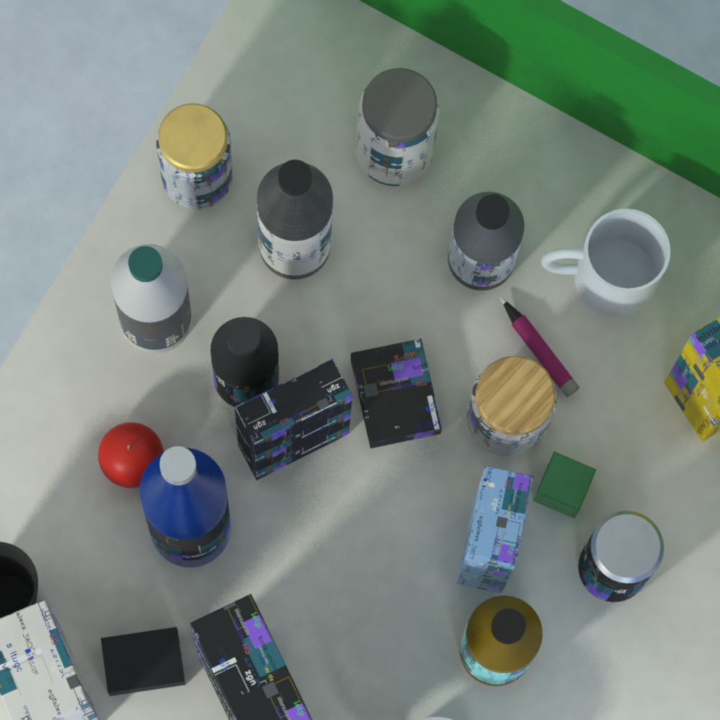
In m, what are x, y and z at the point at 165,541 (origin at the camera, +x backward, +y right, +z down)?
(-2.467, -0.174, 0.163)

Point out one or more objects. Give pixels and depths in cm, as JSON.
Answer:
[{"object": "mug", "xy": [616, 262], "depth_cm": 265.6}, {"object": "bottle", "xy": [186, 506], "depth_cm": 236.7}]

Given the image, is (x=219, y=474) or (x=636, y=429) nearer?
(x=219, y=474)

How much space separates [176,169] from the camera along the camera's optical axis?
2.556 meters

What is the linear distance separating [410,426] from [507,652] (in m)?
0.263

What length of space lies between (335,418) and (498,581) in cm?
21.1

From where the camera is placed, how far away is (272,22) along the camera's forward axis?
271.0cm

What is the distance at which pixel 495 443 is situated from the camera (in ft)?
8.409

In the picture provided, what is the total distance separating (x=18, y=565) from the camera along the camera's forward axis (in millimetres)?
2525

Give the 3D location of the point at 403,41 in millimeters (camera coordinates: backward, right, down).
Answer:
(-2709, 43, -314)

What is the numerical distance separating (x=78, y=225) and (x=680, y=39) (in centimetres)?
83.7

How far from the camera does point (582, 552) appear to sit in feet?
8.371

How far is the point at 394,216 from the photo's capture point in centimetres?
266.6

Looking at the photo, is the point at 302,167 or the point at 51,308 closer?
the point at 302,167

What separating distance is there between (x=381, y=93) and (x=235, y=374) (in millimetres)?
293

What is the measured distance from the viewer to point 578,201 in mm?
2674

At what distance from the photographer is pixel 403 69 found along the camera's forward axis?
2550 mm
